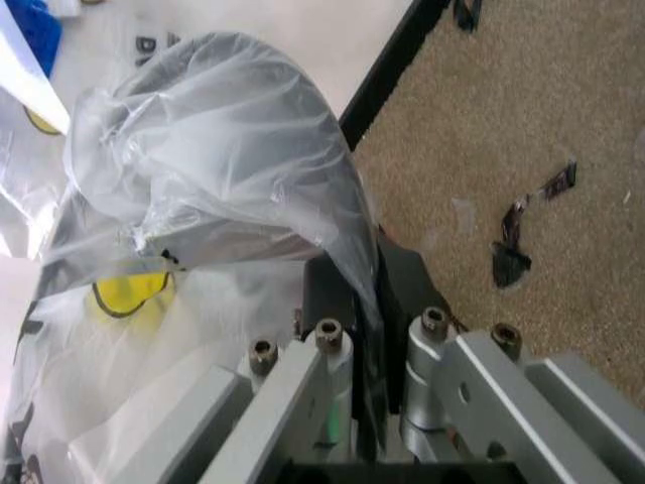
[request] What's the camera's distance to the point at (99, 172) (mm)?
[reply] 155 mm.
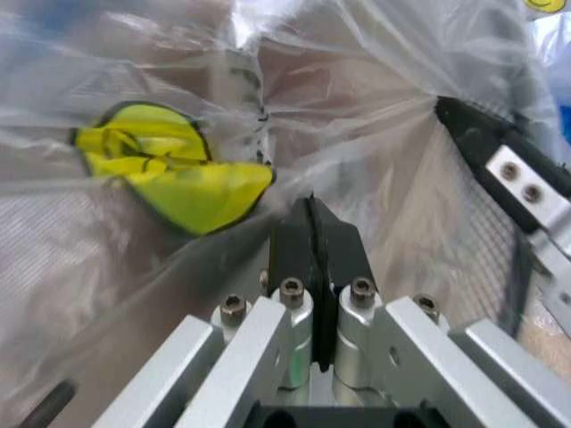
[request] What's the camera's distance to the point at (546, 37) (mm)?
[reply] 539 mm.
